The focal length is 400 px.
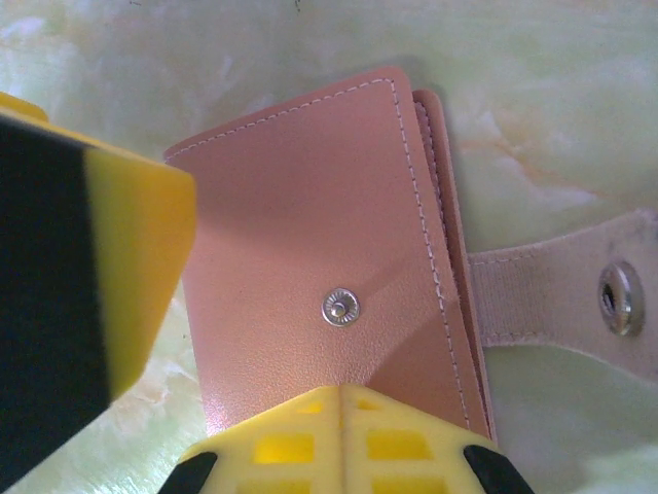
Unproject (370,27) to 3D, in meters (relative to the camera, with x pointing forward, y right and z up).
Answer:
(0.106, 0.010, 0.058)

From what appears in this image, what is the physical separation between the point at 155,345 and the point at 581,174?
13.5cm

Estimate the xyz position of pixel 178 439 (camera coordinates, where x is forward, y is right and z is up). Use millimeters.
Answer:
(134, -52, -65)

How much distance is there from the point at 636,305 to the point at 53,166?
0.335ft

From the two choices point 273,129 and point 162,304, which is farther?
point 273,129

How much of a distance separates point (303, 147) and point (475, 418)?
72 mm

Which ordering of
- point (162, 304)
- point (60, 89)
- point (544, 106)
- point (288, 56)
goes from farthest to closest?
1. point (60, 89)
2. point (288, 56)
3. point (544, 106)
4. point (162, 304)

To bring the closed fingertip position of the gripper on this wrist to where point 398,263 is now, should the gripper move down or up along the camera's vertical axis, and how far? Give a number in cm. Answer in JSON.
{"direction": "up", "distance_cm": 3.3}

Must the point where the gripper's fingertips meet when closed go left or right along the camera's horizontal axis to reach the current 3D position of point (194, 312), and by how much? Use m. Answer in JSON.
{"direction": "left", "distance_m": 0.040}

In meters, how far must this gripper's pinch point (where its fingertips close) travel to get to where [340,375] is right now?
0.007

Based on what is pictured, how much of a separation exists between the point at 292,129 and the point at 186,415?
9.9 centimetres

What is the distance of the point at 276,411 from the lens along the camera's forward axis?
7.8cm

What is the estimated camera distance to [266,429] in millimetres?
71

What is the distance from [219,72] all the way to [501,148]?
8.8cm

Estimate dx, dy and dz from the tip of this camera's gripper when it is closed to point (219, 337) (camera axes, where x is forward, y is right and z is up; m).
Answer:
(0.014, -0.032, 0.013)

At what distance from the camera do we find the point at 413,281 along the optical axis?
0.089 m

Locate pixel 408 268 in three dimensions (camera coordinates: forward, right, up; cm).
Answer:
(8.9, 1.7, -0.5)

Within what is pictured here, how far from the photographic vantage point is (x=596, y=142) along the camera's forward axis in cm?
8.5

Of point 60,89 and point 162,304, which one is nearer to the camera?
point 162,304

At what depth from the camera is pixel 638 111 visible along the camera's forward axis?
8.2 cm

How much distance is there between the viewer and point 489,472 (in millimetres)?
56

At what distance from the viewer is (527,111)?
9.1 centimetres

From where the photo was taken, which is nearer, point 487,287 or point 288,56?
point 487,287

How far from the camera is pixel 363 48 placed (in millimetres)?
106

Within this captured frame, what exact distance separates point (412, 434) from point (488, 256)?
0.147ft

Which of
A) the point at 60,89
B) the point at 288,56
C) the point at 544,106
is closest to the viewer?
the point at 544,106

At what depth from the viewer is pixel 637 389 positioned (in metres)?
0.082
